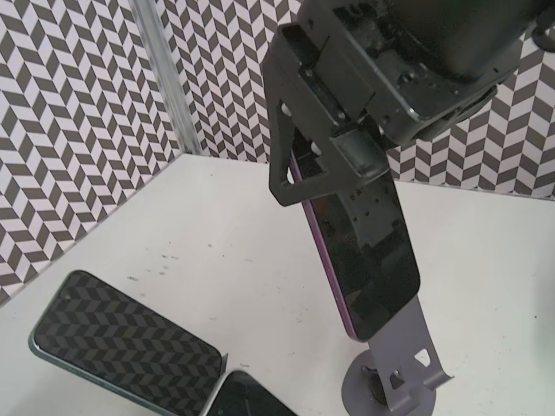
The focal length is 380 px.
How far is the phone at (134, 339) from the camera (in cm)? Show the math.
Actual size ≈ 6.7 cm
Endpoints: (107, 389), (151, 309)
Size in pixels = sqrt((151 - 107)^2 + (389 - 309)^2) = 91 px
Distance from the camera = focal length * actual size / size in pixels = 380 * 6.7 / 91 = 28.0 cm
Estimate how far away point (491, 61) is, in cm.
14.4
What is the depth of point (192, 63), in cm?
74.2
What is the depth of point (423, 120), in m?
0.137
